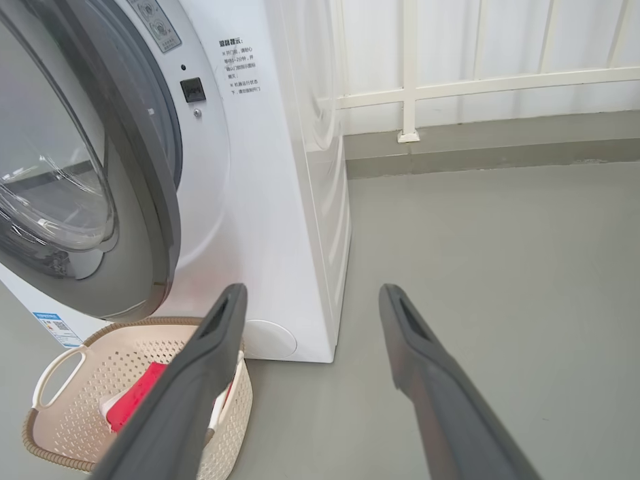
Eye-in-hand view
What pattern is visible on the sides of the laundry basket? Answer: Rows of small holes
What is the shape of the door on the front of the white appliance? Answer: Round
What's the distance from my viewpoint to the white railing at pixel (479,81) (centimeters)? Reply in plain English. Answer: That's 120.4 centimetres.
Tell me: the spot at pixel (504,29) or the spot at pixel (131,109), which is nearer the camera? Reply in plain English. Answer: I'd say the spot at pixel (131,109).
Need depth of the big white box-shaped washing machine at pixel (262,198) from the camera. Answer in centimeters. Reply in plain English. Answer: It's 40.8 centimetres away.
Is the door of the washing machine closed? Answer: No, it is open
